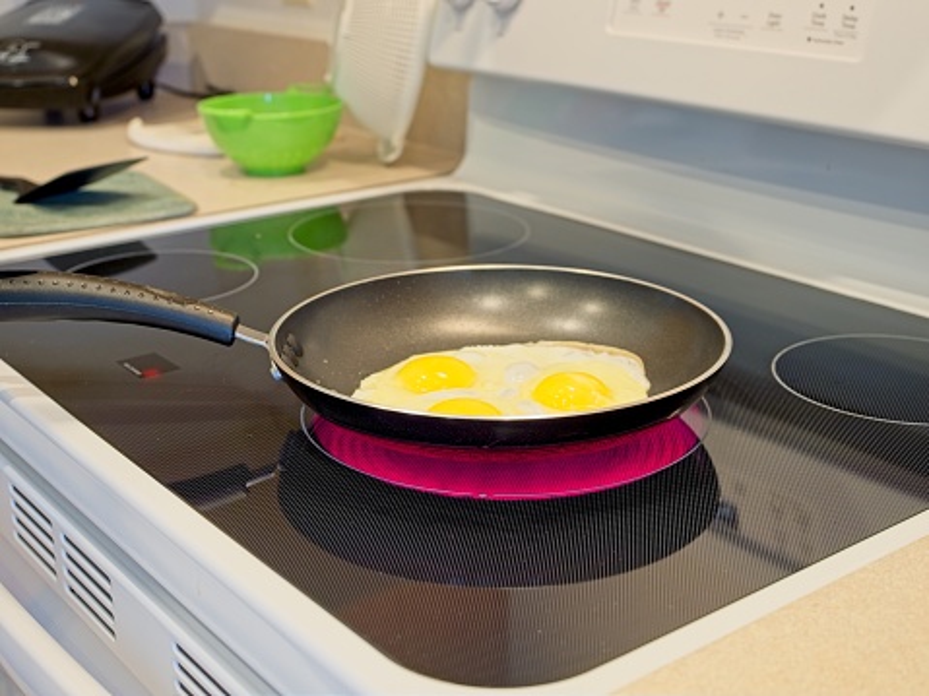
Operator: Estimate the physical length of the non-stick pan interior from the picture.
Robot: 26.2 centimetres
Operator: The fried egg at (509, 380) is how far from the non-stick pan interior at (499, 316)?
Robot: 9.8 centimetres
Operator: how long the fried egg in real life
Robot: 15.8 centimetres
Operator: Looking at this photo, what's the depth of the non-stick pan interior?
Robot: 105.4 centimetres
